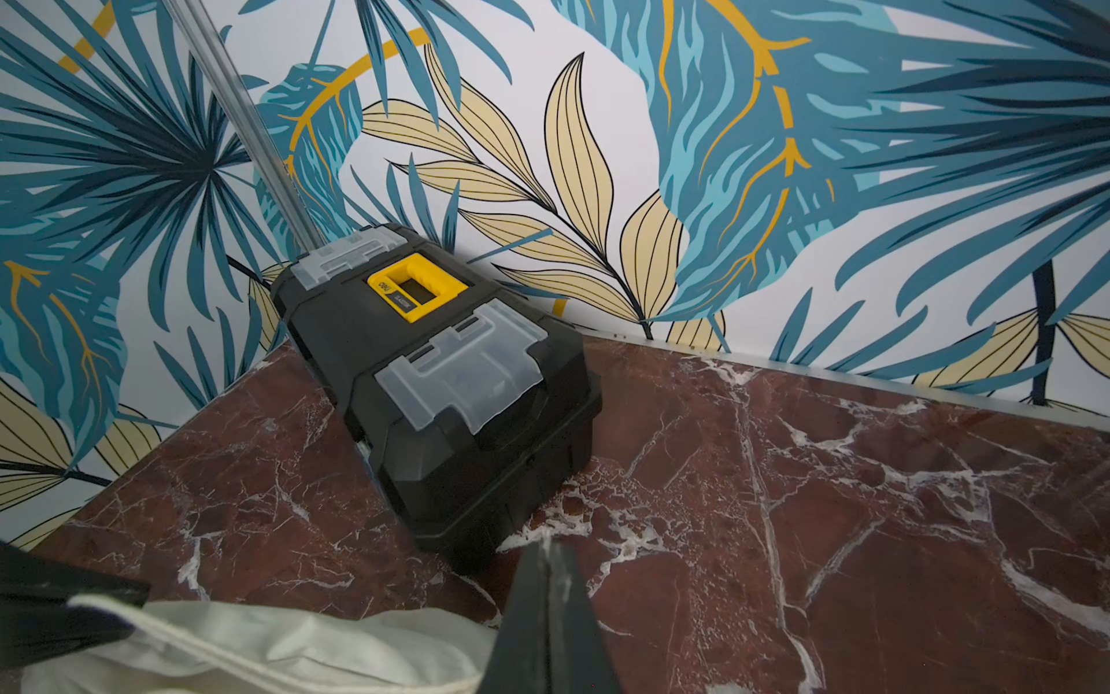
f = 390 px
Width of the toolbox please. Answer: Close to 201 mm.
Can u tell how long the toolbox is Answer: Approximately 400 mm.
